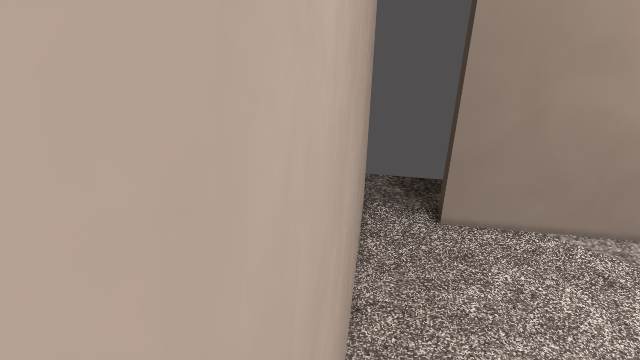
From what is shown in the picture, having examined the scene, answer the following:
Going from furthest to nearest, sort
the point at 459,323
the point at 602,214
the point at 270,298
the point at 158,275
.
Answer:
the point at 602,214 → the point at 459,323 → the point at 270,298 → the point at 158,275

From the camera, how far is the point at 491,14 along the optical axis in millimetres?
1432

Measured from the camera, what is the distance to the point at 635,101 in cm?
149.9

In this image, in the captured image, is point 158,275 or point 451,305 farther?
point 451,305

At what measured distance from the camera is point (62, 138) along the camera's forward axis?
0.07 metres

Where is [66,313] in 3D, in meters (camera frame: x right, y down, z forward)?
(-0.037, 0.019, 0.069)

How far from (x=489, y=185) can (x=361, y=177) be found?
0.56 m

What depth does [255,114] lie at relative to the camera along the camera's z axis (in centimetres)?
16.4

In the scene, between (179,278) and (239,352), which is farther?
(239,352)

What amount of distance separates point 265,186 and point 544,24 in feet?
4.90

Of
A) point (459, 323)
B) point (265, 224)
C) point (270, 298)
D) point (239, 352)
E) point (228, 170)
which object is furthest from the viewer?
point (459, 323)

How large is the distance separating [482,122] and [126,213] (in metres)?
1.64

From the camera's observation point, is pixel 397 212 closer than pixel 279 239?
No

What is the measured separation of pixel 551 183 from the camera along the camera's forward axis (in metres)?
1.68

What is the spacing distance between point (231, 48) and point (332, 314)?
0.55 m

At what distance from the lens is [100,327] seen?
0.257ft

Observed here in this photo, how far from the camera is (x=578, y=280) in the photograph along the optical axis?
155.5cm

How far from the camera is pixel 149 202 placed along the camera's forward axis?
92 millimetres

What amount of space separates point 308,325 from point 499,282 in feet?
4.36

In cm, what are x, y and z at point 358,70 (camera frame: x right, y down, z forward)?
(6.4, -18.2, 79.3)

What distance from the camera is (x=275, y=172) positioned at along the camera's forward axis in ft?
0.67

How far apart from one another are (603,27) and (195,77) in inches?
63.66

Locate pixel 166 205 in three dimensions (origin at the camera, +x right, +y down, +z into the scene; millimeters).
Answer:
(-32, 5, 100)
